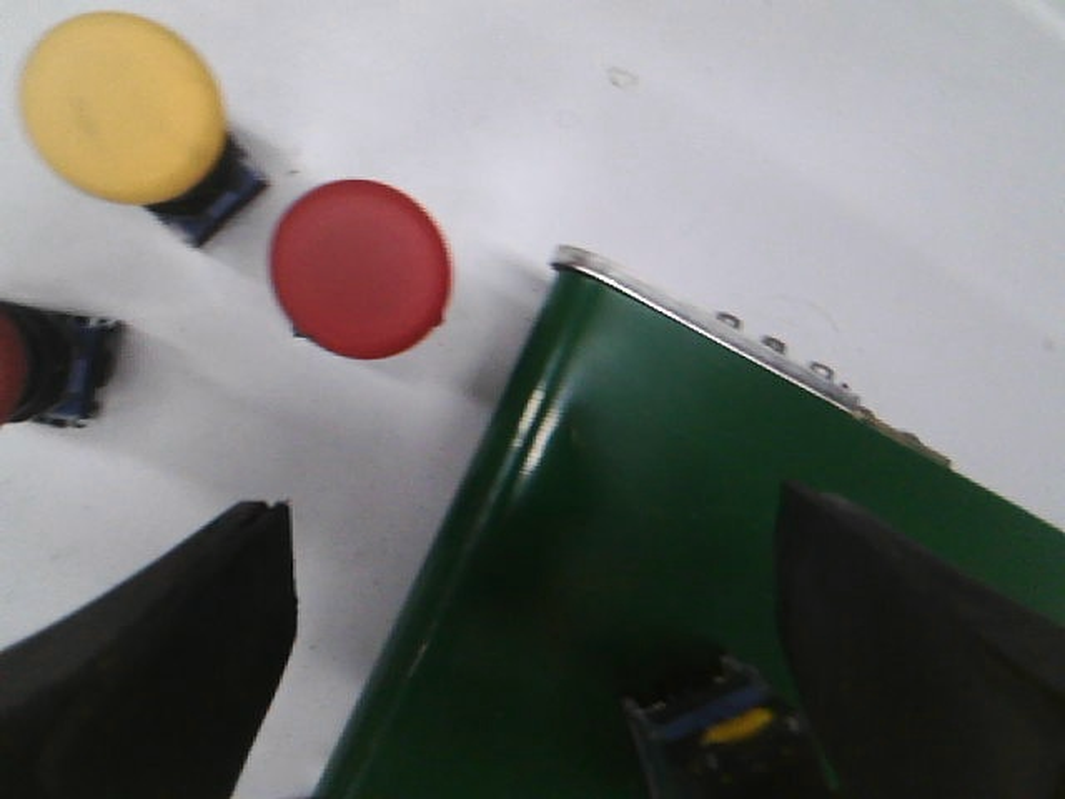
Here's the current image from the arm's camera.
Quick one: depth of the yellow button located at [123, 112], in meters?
0.165
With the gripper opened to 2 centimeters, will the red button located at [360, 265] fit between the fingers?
no
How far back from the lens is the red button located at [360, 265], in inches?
6.9
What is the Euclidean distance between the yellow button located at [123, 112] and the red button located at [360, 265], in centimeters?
5.4
